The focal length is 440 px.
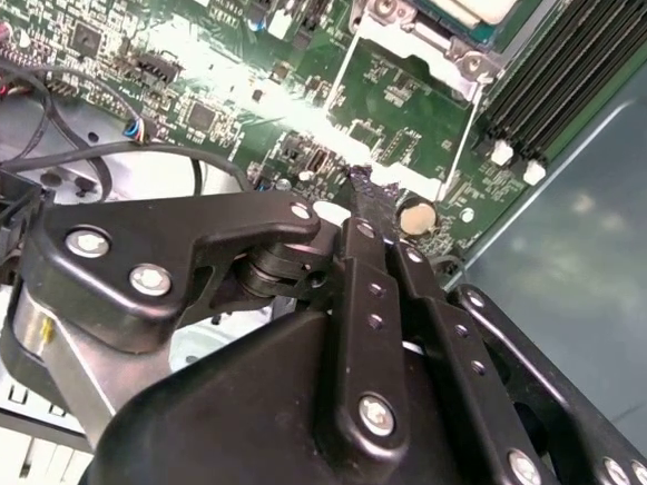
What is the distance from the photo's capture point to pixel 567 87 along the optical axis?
0.644ft

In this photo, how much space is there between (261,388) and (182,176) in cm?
20.3

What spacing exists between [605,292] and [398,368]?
193mm

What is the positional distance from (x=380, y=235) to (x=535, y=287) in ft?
0.410

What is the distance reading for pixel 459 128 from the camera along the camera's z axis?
21.3cm

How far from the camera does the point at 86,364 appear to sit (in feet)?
0.217

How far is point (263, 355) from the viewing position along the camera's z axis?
73mm

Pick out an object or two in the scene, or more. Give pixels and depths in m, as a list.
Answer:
- swung-open cpu cover (418,47): 0.184 m

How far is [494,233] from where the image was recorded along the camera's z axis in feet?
0.792

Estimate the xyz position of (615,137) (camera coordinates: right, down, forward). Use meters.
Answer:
(0.130, -0.047, 0.193)

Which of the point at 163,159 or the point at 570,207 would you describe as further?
the point at 163,159

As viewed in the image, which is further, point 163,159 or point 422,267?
point 163,159

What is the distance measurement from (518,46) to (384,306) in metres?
0.157

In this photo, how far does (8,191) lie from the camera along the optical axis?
0.606ft

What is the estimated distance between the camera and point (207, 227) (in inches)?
3.58

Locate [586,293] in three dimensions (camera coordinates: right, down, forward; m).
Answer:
(0.132, 0.026, 0.221)

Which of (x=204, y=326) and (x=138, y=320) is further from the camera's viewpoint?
(x=204, y=326)

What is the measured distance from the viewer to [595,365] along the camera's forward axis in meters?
0.261
